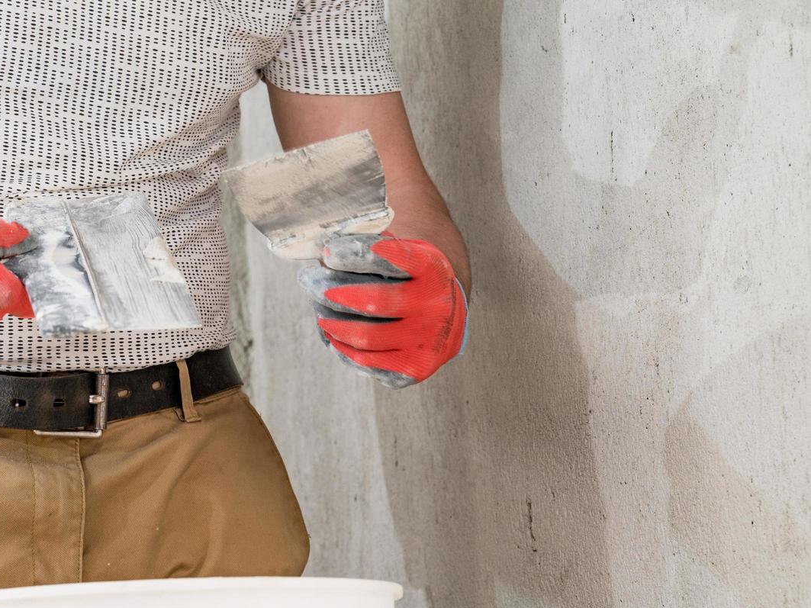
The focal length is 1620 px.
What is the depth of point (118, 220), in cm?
112.7
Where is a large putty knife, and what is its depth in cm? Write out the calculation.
Position in the image: (98, 266)
Edge pixels: (6, 219), (199, 313)
Apparent span = sqrt((199 - 6)^2 + (313 - 219)^2) = 215 px
Real span: about 14.4 cm
Depth = focal length * real span / apparent span = 1620 * 14.4 / 215 = 108.5 cm
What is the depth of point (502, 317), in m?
1.345
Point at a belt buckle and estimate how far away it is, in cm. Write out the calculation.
Position in the image: (98, 412)
Edge pixels: (68, 437), (109, 374)
Apparent span = sqrt((109 - 68)^2 + (437 - 374)^2) = 75 px
Real span: about 5.9 cm
Depth = focal length * real span / apparent span = 1620 * 5.9 / 75 = 127.4 cm
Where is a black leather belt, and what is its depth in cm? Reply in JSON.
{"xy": [1, 388], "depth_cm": 123.3}
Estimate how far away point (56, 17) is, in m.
1.261
